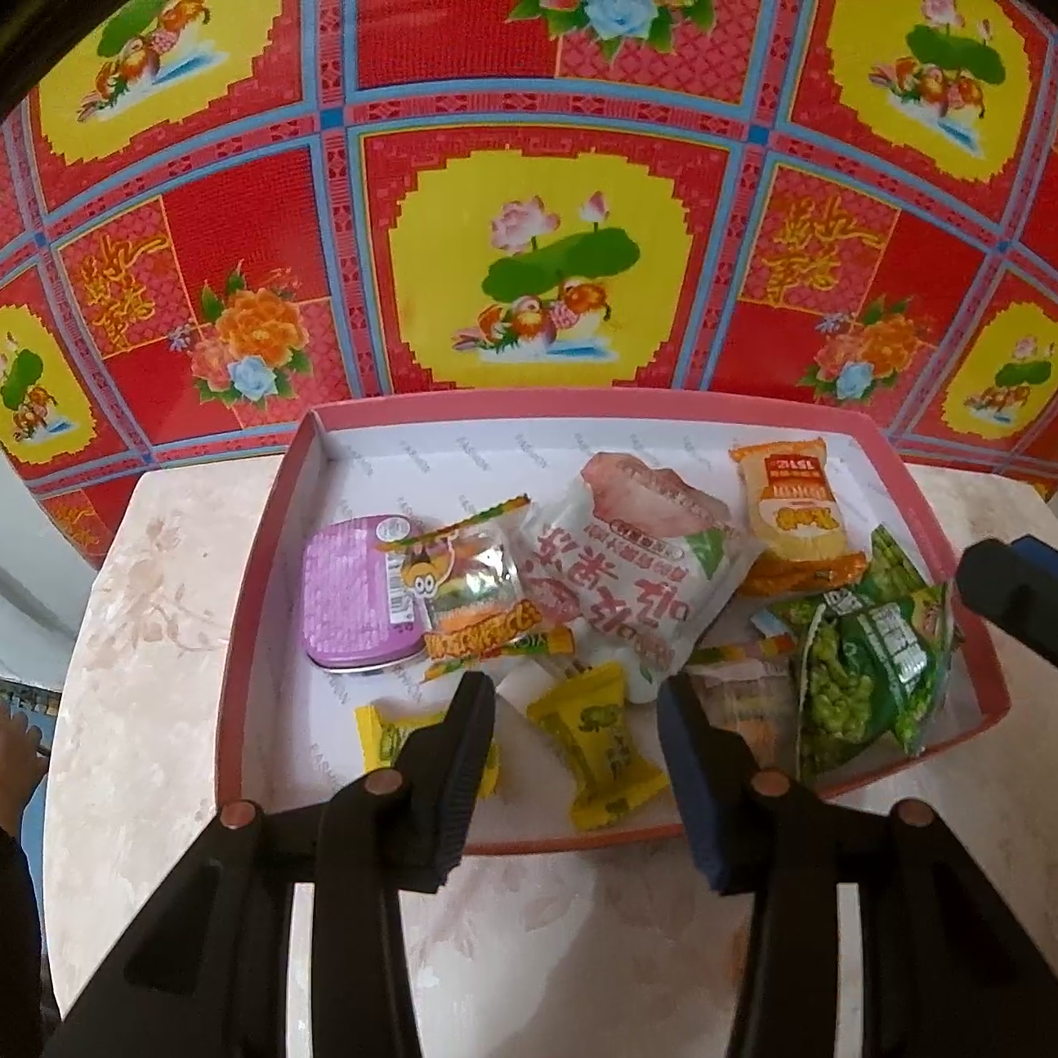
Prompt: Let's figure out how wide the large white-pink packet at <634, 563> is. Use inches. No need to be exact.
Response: 3in

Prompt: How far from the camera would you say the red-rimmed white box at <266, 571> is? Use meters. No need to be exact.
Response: 0.15m

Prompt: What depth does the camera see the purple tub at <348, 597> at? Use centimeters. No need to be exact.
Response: 16cm

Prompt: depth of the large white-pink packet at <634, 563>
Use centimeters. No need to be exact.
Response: 16cm

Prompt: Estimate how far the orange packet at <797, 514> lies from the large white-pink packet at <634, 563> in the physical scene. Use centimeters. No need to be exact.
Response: 7cm

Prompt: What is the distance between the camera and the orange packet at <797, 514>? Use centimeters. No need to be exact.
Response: 18cm

